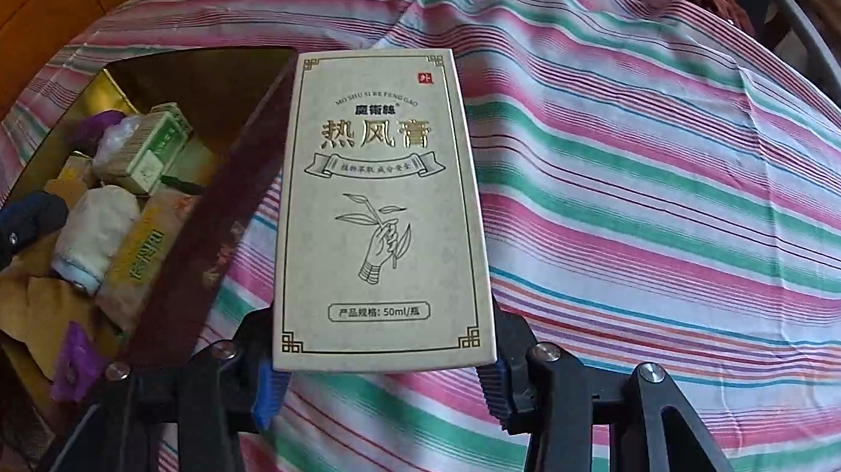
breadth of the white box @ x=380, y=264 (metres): 0.049
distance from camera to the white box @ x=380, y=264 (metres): 0.084
